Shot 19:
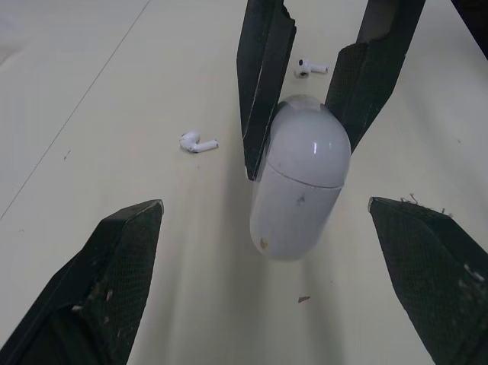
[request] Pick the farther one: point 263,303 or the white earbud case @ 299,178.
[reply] point 263,303
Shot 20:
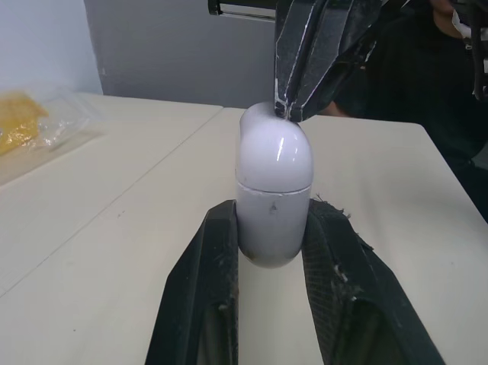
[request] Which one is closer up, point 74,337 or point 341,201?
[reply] point 74,337
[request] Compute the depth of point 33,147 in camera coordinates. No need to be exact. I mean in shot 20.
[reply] about 43 centimeters
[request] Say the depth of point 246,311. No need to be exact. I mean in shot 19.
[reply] about 17 centimeters
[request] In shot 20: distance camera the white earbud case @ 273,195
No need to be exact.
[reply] about 7 centimeters
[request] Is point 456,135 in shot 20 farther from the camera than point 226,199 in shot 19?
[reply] yes
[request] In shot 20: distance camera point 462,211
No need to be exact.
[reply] about 30 centimeters
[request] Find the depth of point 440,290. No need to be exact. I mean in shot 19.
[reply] about 7 centimeters
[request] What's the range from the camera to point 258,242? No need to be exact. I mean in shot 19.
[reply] about 9 centimeters
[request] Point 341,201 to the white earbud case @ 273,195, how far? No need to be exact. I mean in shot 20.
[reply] about 26 centimeters
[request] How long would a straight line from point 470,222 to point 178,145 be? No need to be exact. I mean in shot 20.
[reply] about 36 centimeters
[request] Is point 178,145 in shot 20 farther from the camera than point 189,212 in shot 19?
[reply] yes
